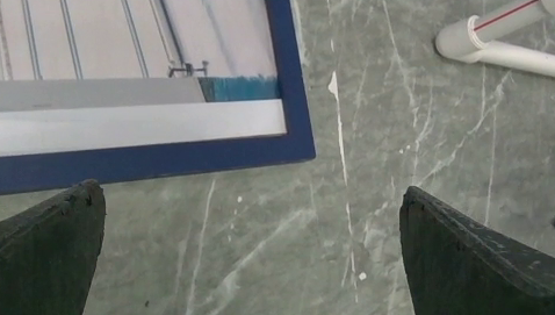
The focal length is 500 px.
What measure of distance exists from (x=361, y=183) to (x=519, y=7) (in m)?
0.20

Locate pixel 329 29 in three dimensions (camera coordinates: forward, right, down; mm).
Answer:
(446, 46, -115)

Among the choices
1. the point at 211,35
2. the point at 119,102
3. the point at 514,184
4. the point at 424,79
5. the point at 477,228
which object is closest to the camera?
the point at 477,228

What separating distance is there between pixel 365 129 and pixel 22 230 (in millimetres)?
372

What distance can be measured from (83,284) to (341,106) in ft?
1.09

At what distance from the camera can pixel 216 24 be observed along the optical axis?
14.89 inches

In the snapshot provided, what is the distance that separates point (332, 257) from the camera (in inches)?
16.08

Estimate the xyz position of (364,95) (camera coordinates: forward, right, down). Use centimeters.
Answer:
(45.4, 7.8, -5.6)

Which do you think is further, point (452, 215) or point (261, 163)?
point (261, 163)

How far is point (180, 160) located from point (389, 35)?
254 mm

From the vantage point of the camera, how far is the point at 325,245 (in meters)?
0.41

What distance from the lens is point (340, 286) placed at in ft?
1.34

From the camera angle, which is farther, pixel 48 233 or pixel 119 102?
pixel 119 102

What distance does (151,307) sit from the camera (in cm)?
33.0

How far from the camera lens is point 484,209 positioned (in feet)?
1.68

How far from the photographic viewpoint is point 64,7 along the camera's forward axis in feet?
1.07

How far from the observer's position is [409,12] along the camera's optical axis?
0.50 meters

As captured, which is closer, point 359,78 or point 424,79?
point 359,78

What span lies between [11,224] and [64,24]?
0.841 ft

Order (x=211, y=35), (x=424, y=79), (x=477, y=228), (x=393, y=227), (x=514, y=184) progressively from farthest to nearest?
(x=514, y=184), (x=424, y=79), (x=393, y=227), (x=211, y=35), (x=477, y=228)

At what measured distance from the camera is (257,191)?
0.38 metres

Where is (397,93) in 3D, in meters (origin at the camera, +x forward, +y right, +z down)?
(0.476, 0.114, -0.061)
